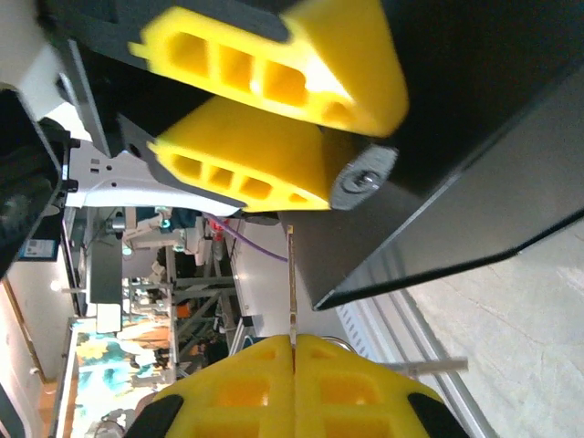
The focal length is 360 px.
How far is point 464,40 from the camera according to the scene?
0.300 ft

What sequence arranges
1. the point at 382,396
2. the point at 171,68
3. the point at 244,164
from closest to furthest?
the point at 382,396, the point at 171,68, the point at 244,164

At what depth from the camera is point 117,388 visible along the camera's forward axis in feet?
11.003

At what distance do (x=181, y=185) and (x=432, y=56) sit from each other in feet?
0.297

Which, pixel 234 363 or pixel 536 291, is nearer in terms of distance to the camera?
pixel 234 363

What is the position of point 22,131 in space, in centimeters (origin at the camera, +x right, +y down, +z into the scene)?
(-6.7, -2.2, 9.0)

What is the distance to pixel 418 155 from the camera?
0.107 metres

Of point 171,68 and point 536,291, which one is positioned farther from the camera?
point 536,291

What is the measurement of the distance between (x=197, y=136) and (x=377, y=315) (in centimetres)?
36.5

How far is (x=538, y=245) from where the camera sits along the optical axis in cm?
25.0

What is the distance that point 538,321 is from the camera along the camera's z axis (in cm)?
25.1

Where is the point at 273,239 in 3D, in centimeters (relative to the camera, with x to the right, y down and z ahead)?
(-3.0, 4.0, 74.3)

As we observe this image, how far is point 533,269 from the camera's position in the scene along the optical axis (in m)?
0.255

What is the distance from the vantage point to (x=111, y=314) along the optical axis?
3294 millimetres

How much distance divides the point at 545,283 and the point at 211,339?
11.866 feet

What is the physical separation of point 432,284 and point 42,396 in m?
5.818

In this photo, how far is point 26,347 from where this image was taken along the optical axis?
443.9 cm

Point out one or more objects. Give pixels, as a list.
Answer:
- key (291,278)
